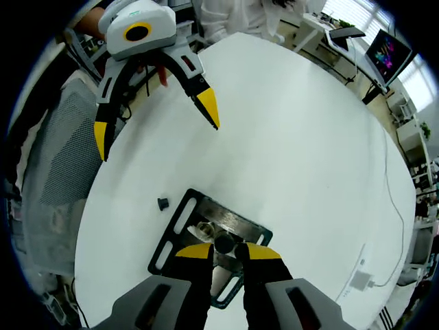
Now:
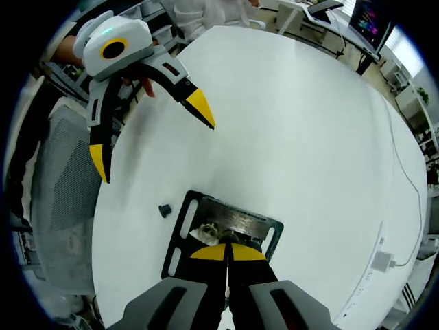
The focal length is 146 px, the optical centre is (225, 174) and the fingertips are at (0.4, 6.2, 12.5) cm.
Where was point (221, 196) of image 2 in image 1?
[219, 197]
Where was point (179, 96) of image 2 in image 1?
[190, 91]
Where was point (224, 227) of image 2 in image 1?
[220, 228]
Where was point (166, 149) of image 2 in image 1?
[169, 144]
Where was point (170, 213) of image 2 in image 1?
[167, 207]
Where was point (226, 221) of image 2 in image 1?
[223, 222]
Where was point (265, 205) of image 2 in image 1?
[259, 211]
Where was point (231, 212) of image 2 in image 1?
[229, 214]
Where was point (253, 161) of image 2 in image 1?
[252, 168]
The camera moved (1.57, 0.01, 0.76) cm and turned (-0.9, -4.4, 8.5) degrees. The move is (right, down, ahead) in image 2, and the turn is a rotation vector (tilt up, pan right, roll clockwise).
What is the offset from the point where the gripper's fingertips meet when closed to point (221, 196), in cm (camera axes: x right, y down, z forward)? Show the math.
Match in image 1: (219, 197)
Lens distortion: small
With the camera's turn undone = (219, 197) rotated by (0.9, 4.4, -8.5) degrees = (233, 194)
Shift in x = 233 - 221 = 12 px
Pixels from centre = 233 - 225 = 8 px
Depth = (focal length * move right - pixels from centre * move ahead) / shift = (146 * 1.57 - 8 * 0.76) / 12 = (229.22 - 6.08) / 12 = 223.14 / 12 = 18.6 cm
Right of the camera = (x - centre x) * depth / focal length = (221 - 225) * 18.6 / 146 = -0.5 cm
Down from the camera = (y - centre y) * depth / focal length = (196 - 174) * 18.6 / 146 = 2.8 cm
From the fingertips = (right, down, depth) - fingertips = (-0.5, 2.8, 18.6) - (0.4, 6.2, 12.5) = (-0.9, -3.4, 6.1) cm
If I closed now, would that point be between the fingertips? no
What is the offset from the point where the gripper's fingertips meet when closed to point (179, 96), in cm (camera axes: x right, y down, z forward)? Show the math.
Match in image 1: (190, 91)
Lens distortion: too large to triangulate
Estimated depth ≈ 13.7 cm
Right of the camera ≈ -5.0 cm
Down from the camera ≈ -8.4 cm
From the fingertips = (right, down, depth) - fingertips = (-5.0, -8.4, 13.7) - (0.4, 6.2, 12.5) = (-5.4, -14.6, 1.2) cm
If I closed now, would that point be between the fingertips? no
